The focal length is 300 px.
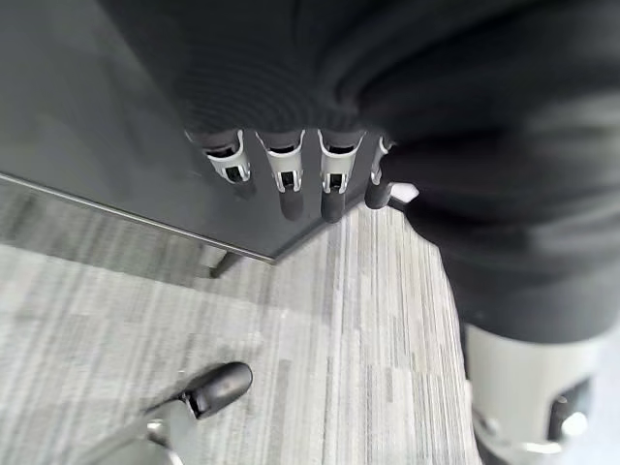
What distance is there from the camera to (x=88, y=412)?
1.506 ft

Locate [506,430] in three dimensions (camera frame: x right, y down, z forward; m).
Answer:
(0.059, 0.056, 0.093)

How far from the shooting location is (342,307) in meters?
0.808

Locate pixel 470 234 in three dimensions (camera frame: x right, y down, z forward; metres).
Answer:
(0.032, -0.003, 0.063)

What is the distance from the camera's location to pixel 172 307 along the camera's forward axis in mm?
563

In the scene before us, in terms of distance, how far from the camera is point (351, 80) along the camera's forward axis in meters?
0.060

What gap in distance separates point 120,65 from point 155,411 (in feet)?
1.701

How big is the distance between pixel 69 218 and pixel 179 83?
0.580 metres

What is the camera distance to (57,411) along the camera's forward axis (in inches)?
17.32

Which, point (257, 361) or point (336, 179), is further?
point (257, 361)

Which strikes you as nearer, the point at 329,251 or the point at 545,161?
the point at 545,161

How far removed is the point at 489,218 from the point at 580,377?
0.173 ft

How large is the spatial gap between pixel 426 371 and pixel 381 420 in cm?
21.1

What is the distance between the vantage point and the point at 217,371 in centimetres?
57.0

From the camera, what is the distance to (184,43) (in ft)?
0.200

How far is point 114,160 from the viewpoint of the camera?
0.267m

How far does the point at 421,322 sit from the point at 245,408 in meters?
0.577

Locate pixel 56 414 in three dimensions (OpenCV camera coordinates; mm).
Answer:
(-377, 238, 439)

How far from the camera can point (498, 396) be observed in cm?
8.8

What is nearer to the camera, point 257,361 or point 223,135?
point 223,135

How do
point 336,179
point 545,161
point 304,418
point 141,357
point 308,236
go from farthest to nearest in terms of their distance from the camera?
point 304,418, point 141,357, point 308,236, point 336,179, point 545,161

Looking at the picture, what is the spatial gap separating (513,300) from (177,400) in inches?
23.41

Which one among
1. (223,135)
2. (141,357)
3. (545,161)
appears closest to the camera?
(545,161)
